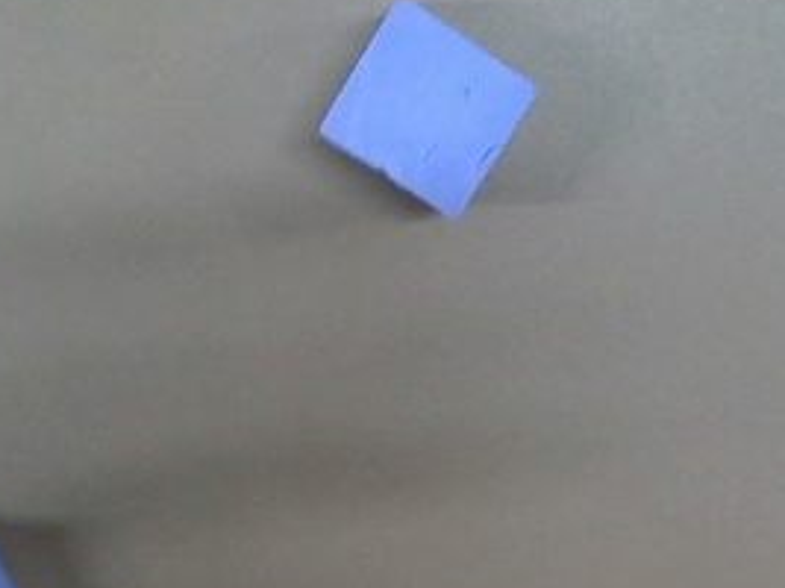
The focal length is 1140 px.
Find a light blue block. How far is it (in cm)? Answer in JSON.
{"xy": [424, 110], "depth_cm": 42.2}
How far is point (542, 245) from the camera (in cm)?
49.0
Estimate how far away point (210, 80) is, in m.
0.468
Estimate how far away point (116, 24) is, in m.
0.462
